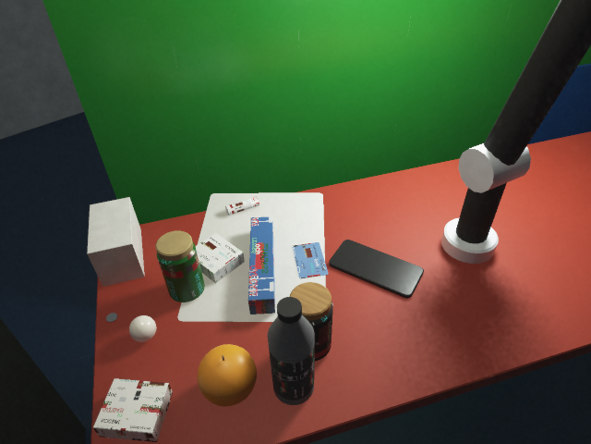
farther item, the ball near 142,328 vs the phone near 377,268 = The phone
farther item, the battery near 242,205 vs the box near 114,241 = The battery
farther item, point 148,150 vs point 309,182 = Point 309,182
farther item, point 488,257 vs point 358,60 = Point 358,60
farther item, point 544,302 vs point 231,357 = Point 544,302
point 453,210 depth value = 94.3cm
